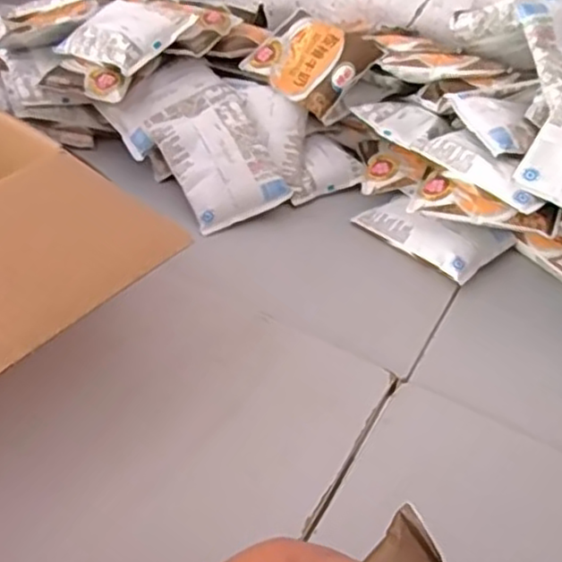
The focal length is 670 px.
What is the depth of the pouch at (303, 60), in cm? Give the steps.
Opposite edges: (245, 57), (338, 118)
Real size ≈ 11.6 cm
Size in pixels = sqrt((338 - 245)^2 + (118 - 57)^2) = 111 px
Distance from the camera = focal length * real size / size in pixels = 670 * 11.6 / 111 = 70.0 cm
